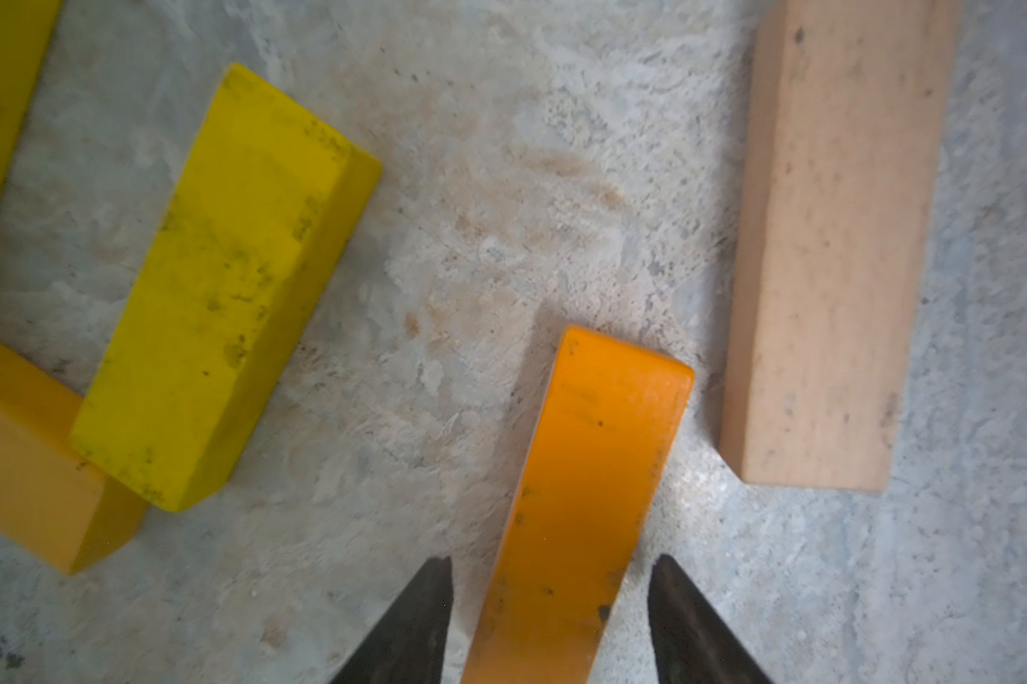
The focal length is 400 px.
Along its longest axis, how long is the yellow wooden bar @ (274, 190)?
8.7 cm

